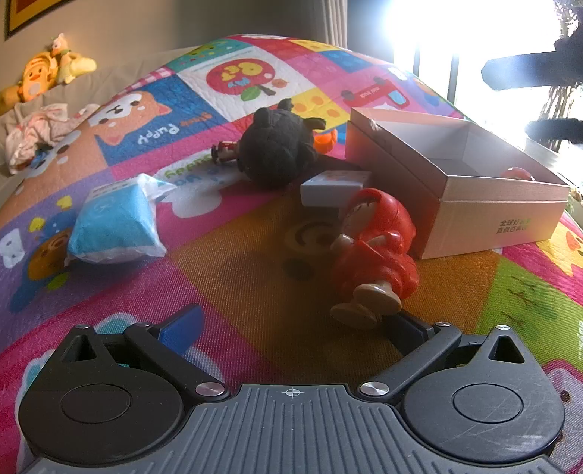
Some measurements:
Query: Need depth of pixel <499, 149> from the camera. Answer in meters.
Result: 0.274 m
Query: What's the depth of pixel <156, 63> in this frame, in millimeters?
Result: 909 mm
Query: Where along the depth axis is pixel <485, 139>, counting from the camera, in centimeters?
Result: 29.7 cm
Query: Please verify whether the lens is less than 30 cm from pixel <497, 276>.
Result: yep
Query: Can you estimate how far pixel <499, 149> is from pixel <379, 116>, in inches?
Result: 6.7 in
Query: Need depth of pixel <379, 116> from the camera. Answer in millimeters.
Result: 309 mm
